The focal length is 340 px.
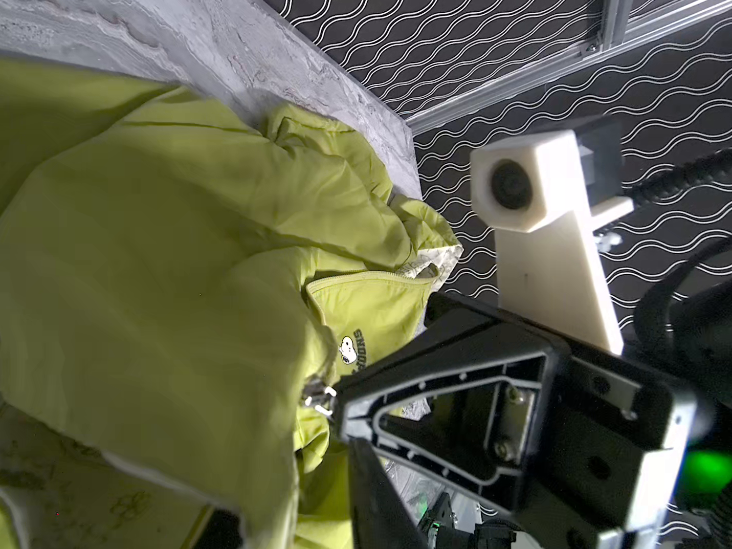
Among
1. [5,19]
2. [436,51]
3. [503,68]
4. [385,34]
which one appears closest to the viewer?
[5,19]

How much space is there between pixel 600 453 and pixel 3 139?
0.31 m

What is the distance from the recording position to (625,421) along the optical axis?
137mm

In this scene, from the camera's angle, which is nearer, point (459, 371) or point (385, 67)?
point (459, 371)

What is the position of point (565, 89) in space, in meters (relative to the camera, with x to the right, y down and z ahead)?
(0.410, -0.365, 0.771)

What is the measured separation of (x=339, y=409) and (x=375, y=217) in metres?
0.35

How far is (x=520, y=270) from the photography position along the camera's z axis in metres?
0.17

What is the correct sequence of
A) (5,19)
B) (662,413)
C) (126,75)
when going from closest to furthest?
1. (662,413)
2. (5,19)
3. (126,75)

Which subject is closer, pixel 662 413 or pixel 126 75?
pixel 662 413

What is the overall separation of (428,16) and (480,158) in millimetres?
540

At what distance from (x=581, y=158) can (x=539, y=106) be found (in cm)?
77.6

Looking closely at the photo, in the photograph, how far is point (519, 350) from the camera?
139 mm

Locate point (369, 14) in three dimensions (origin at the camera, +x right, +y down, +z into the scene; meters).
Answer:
(0.002, -0.382, 0.525)

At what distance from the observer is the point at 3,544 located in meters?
0.16

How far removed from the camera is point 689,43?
68.4 cm

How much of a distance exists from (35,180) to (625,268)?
0.87m

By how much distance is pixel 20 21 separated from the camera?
181 millimetres

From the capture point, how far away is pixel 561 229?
0.15 meters

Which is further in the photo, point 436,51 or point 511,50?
point 511,50

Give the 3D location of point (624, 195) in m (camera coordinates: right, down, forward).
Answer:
(0.102, -0.030, 0.155)

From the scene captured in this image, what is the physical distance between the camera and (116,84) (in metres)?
0.22

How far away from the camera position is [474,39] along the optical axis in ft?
2.12

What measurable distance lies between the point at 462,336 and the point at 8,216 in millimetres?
232
